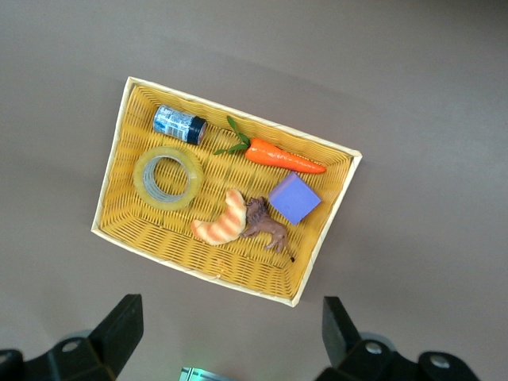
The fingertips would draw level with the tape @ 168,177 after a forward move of 17in.
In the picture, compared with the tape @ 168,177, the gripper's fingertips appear lower.
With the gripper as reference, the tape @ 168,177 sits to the left.
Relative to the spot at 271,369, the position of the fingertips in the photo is higher.
